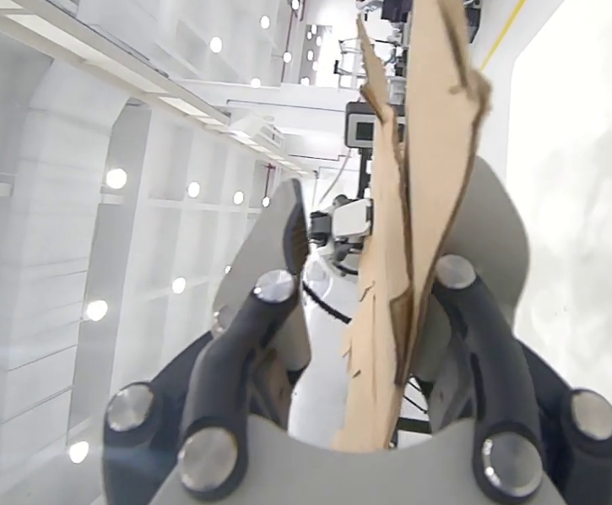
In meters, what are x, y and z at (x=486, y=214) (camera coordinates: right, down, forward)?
(0.045, -0.009, 0.096)

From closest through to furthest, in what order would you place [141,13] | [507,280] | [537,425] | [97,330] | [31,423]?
[537,425] < [507,280] < [141,13] < [31,423] < [97,330]

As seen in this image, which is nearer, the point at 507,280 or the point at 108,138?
the point at 507,280

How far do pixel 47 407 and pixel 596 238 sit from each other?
5.680 meters

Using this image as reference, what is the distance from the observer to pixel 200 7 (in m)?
5.196

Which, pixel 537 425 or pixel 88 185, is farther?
pixel 88 185

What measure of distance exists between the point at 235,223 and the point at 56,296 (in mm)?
3003

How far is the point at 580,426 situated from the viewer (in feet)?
0.206

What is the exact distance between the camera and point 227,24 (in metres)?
5.774

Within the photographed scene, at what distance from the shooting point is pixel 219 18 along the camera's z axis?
18.179ft

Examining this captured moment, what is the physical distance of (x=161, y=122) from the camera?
5.599 metres

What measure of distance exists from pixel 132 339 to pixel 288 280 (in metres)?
6.033

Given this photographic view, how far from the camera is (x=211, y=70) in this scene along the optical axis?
5839 millimetres

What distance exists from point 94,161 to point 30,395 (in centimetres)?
255.1

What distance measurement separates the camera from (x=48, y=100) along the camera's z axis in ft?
14.145

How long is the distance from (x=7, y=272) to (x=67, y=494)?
2523mm

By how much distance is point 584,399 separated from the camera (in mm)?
66

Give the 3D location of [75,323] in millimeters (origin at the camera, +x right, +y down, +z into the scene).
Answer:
(-2638, 795, 5205)

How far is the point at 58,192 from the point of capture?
4.717 meters

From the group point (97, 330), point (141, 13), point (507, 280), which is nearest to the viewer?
point (507, 280)

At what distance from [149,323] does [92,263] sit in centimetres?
105.7

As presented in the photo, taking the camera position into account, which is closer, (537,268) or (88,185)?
(537,268)

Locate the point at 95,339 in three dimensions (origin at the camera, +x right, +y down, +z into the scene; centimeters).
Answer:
(-247.7, 99.9, 536.7)
